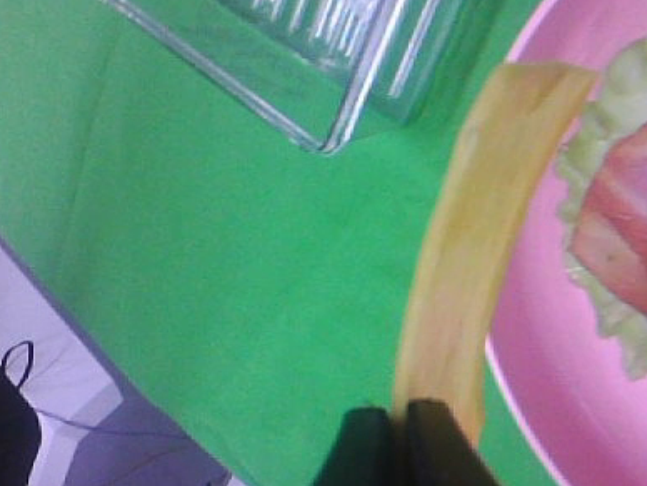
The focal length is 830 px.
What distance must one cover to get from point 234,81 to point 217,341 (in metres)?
0.149

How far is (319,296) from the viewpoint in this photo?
0.357 metres

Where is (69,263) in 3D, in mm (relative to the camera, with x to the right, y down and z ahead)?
(-141, 11, 478)

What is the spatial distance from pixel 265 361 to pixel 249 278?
3.9 cm

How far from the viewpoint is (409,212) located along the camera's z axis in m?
0.319

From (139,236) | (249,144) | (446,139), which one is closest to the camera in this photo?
(446,139)

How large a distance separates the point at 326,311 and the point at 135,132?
0.463 ft

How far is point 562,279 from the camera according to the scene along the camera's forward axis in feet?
0.872

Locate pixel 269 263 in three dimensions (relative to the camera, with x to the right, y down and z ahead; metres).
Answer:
(-0.024, 0.009, 0.374)

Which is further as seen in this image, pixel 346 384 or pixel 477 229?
pixel 346 384

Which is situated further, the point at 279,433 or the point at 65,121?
the point at 65,121

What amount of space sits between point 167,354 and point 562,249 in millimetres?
239

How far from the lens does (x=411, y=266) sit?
322 mm

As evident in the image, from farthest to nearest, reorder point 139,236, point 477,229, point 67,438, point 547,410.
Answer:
point 67,438 → point 139,236 → point 547,410 → point 477,229

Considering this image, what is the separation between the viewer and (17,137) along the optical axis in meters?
0.491

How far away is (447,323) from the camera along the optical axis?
0.419ft

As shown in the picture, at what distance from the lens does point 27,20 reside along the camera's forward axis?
466 millimetres

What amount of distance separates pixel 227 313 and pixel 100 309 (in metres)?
0.102

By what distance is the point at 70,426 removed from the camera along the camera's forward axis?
1010 millimetres

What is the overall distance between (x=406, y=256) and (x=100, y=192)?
0.645 feet

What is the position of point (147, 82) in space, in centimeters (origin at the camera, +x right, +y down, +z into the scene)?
(-8.4, -7.7, 40.9)

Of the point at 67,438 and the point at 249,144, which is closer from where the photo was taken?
the point at 249,144

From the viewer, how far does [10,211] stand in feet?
1.671
